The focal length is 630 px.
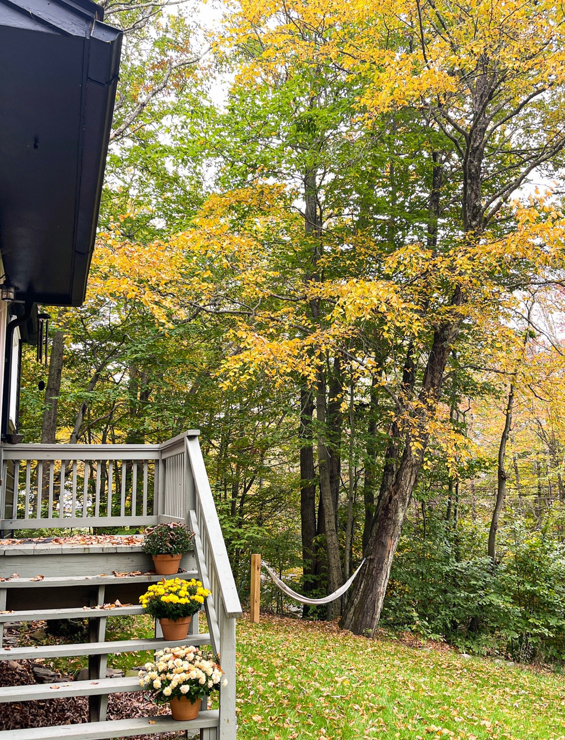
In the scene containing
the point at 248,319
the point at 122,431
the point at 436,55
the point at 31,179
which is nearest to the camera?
the point at 31,179

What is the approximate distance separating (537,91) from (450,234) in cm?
330

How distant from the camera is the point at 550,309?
557 inches

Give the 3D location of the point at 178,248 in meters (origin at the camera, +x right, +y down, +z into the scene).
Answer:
(-1.63, -1.90, 9.94)

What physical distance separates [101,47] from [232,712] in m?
3.28

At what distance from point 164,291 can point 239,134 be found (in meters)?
3.33

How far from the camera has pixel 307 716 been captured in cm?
504

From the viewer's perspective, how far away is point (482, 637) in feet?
39.6

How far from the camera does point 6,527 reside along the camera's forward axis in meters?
6.09

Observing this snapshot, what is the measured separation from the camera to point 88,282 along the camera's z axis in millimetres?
9263

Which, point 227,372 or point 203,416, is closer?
point 227,372

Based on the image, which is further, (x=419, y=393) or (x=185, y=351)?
(x=185, y=351)

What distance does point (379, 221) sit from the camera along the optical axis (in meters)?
12.0

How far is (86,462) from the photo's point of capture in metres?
6.47

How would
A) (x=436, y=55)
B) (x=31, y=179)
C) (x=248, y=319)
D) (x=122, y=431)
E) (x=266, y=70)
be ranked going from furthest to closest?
(x=122, y=431)
(x=248, y=319)
(x=266, y=70)
(x=436, y=55)
(x=31, y=179)

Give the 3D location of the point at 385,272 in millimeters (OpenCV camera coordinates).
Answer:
(1591, -1505, 9682)

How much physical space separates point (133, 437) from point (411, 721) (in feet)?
30.7

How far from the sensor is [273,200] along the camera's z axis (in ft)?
36.7

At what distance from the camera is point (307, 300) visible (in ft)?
36.9

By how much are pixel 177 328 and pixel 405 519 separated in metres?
6.52

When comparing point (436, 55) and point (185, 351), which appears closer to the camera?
point (436, 55)

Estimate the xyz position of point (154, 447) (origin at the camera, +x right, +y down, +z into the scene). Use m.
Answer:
(-1.26, 0.77, 6.21)

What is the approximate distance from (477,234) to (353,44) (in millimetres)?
3465
